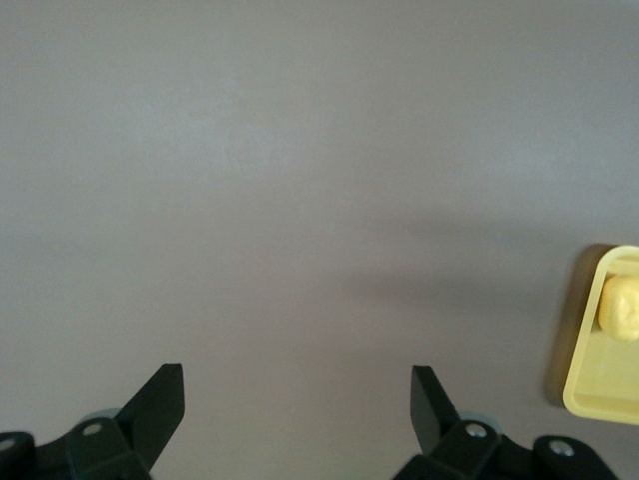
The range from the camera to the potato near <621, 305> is 0.53 meters.
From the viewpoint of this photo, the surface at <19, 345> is 0.63 meters away.
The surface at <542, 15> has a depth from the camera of 0.50 meters.
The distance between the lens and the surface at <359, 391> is 0.60 meters.
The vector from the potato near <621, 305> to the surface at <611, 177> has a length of 0.18 meters.
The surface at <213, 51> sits 0.53 meters from the camera.
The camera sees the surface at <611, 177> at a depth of 0.53 meters.
